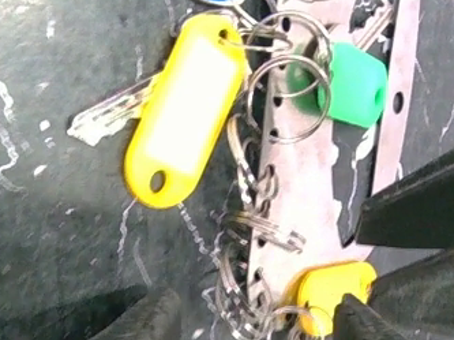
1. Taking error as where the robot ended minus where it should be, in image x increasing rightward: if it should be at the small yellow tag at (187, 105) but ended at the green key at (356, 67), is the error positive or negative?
Positive
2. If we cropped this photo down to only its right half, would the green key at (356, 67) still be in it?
Yes
